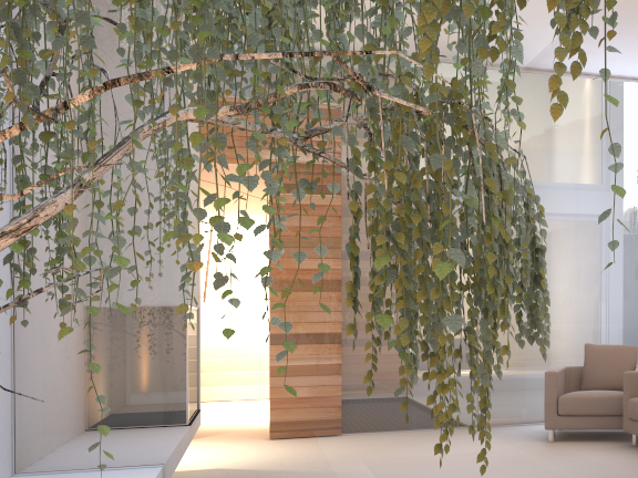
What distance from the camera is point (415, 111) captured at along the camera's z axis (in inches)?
67.8

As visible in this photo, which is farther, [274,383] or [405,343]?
[274,383]

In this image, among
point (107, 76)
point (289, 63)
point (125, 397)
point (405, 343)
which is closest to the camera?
point (405, 343)

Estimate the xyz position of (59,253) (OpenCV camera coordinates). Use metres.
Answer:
(-0.59, 0.05, 2.57)

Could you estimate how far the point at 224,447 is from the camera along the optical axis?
3.98 metres

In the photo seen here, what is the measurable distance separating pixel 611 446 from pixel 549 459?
303mm

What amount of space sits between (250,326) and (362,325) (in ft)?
1.42

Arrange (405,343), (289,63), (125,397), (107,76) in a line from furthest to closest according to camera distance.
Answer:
(125,397) > (107,76) > (289,63) > (405,343)

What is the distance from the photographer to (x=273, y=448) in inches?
157

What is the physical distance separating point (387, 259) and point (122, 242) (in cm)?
74

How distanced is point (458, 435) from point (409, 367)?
2.58 m

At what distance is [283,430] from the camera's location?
3992 mm

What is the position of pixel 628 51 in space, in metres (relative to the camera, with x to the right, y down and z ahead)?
(1.36, -0.89, 4.23)

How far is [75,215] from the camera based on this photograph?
4.02 meters

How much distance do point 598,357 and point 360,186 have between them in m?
2.79

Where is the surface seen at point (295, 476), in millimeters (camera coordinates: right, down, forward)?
(-92, 969, 3981)

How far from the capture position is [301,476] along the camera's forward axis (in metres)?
3.98

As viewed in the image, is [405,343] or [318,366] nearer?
[405,343]

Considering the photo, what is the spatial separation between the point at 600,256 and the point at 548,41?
0.99 metres

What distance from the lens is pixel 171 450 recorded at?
3967 mm

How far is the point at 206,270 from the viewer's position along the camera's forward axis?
403cm

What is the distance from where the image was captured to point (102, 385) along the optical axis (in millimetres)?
3974

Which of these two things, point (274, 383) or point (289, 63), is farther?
point (274, 383)
